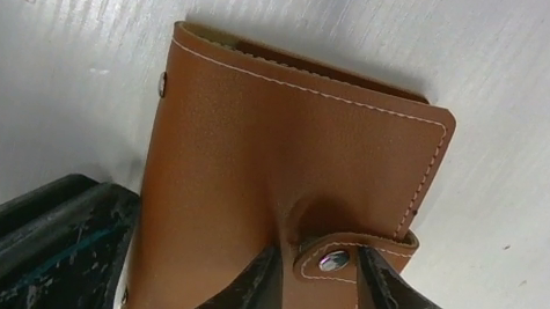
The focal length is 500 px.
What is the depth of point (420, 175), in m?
0.146
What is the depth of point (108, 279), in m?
0.134
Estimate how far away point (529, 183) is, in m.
0.167
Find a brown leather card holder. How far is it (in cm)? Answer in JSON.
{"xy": [295, 151], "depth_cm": 13.5}
